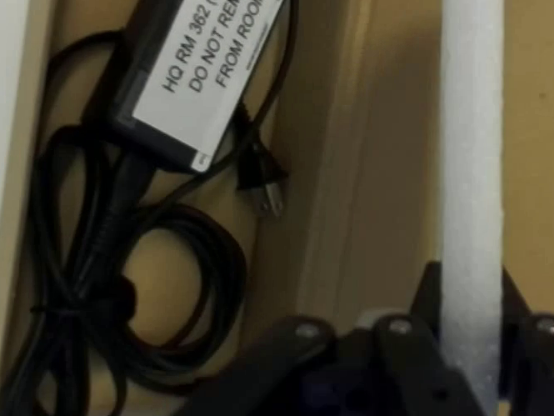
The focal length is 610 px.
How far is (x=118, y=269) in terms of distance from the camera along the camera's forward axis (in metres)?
0.255

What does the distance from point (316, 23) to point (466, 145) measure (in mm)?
184

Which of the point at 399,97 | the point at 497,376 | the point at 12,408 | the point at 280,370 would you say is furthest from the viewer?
the point at 399,97

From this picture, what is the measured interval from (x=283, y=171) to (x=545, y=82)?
12.9 centimetres

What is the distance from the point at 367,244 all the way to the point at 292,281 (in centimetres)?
4.2

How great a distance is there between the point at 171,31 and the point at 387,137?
0.355 feet

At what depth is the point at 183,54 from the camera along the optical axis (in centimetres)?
25.0

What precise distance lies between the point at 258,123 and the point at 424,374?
209 mm

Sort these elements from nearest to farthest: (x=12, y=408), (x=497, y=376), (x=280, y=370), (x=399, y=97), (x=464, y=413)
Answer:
1. (x=464, y=413)
2. (x=280, y=370)
3. (x=497, y=376)
4. (x=12, y=408)
5. (x=399, y=97)

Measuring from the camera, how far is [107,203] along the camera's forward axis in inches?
9.74

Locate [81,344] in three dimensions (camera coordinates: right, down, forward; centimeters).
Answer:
(-7.8, 5.5, 25.3)

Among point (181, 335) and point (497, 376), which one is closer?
point (497, 376)

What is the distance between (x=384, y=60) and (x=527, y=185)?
0.090 meters

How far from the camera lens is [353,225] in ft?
0.967

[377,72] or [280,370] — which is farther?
[377,72]

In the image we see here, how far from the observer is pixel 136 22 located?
0.822 feet

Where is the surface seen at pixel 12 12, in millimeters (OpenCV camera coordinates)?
(-104, -77, 259)

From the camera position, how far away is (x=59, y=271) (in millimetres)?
238

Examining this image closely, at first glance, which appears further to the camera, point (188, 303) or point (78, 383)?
point (188, 303)

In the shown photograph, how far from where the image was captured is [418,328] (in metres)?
0.122

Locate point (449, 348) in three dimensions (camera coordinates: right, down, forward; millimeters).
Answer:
(34, 28, 116)

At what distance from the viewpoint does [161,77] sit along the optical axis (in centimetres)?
24.5

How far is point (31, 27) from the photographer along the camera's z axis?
25.4 cm
